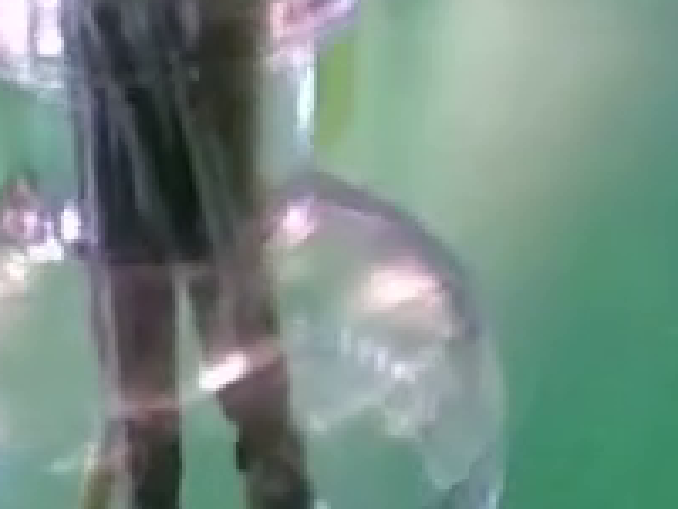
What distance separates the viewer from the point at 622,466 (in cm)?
24.5

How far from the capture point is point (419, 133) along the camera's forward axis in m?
0.429

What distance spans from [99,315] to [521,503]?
6.44 inches

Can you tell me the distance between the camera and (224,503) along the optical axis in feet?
0.281

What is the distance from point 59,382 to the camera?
0.085 metres

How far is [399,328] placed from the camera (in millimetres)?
96

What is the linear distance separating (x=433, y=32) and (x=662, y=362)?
0.299m

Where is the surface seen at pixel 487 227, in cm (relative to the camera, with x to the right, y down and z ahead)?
(4.3, -0.7, 35.5)

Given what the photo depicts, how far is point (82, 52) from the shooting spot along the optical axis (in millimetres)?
79

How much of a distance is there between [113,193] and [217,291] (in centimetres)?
1.1

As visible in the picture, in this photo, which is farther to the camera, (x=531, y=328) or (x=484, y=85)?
(x=484, y=85)

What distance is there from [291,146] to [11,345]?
0.091 feet

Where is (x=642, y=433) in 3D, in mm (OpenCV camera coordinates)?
(65, 40, 257)

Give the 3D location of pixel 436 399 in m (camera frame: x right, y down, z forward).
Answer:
(0.008, 0.013, 0.097)

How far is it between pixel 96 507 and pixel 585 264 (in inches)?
10.35

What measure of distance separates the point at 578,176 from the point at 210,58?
1.058 ft

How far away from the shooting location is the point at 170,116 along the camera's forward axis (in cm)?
8.2

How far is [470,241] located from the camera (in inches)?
13.56

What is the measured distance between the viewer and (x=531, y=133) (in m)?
0.428
